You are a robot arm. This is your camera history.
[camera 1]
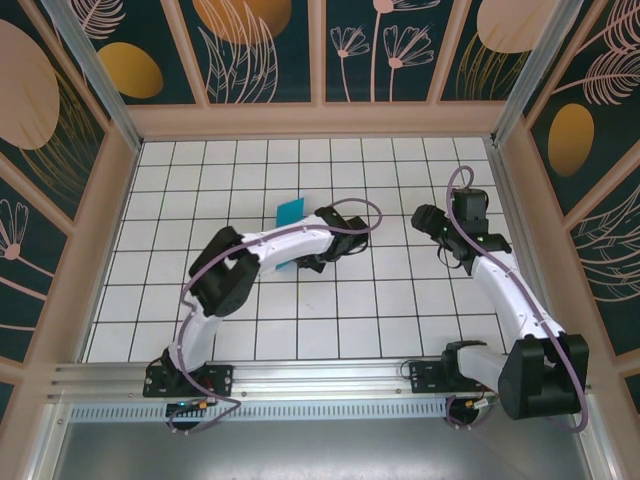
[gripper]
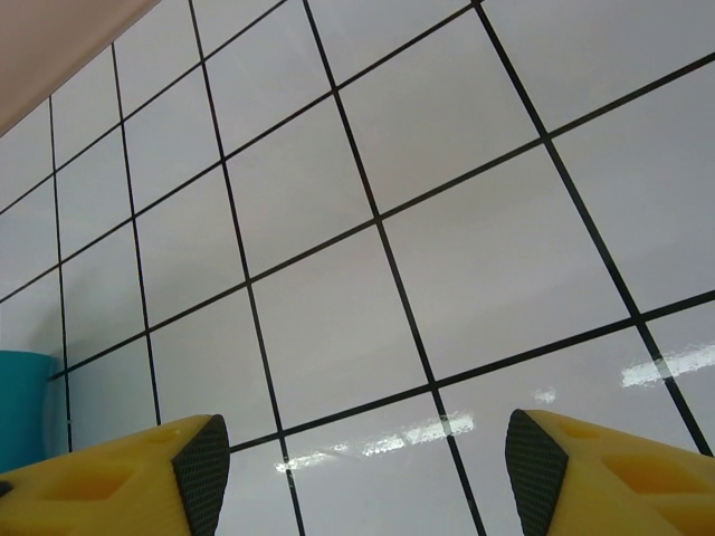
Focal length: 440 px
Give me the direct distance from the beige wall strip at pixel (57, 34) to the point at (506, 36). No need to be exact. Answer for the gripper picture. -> Just about 446 mm.
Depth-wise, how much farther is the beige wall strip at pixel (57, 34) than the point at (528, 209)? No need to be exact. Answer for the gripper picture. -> 217 mm, approximately.
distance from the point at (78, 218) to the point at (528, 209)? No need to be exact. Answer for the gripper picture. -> approx 383 mm
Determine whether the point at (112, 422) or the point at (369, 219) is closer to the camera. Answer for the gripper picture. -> Closer: the point at (369, 219)
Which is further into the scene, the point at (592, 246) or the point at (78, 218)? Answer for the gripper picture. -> The point at (78, 218) is further.
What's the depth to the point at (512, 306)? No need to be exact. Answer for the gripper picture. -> Close to 219 mm.
